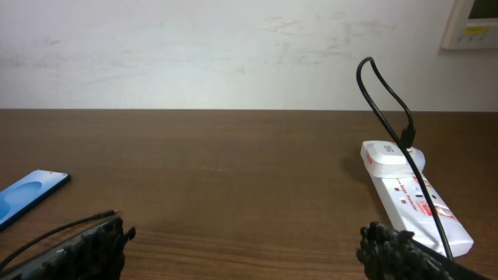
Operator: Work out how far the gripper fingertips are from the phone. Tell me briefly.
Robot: Around 437 mm, I'd say.
